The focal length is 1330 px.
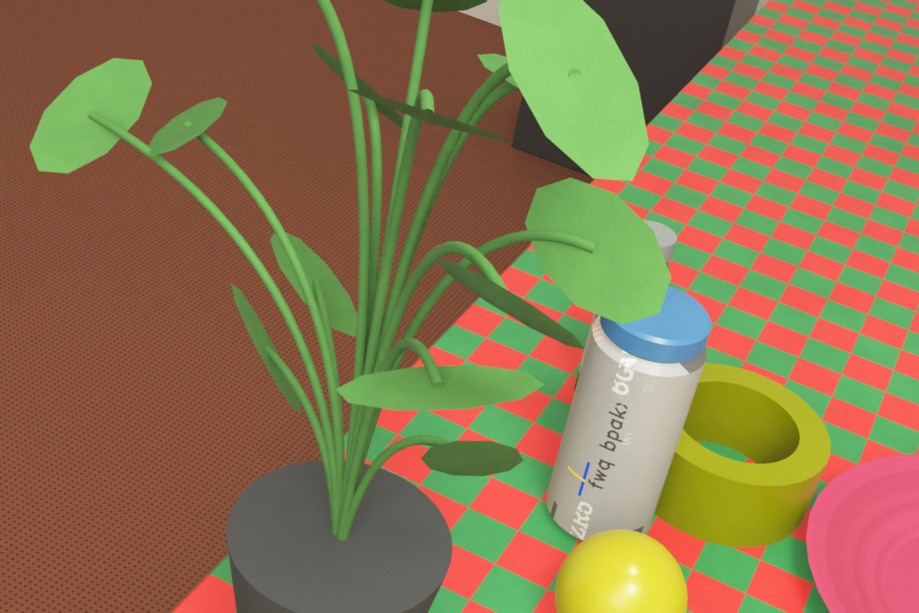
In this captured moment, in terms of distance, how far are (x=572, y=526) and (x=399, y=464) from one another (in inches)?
4.29

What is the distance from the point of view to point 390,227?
0.476 metres

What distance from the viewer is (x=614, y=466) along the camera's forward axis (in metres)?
0.710

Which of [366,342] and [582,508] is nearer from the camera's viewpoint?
[366,342]

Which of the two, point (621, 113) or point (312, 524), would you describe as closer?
point (621, 113)

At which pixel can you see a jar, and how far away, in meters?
(627, 418), 0.691 meters

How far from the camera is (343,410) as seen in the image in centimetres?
200.3

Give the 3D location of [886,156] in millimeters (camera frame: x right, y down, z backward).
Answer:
(405, -143, -1259)

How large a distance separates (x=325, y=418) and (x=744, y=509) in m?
0.293

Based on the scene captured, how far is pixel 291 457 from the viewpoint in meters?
1.896

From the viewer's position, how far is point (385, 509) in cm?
61.1

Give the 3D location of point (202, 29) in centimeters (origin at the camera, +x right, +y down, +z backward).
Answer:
(-59.3, -63.9, -305.6)

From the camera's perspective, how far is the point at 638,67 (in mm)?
2611

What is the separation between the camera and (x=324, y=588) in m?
0.565

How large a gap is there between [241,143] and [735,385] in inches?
76.76

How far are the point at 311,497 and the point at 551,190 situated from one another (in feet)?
0.703

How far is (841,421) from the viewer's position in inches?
34.98

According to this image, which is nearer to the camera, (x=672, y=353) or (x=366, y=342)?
(x=366, y=342)
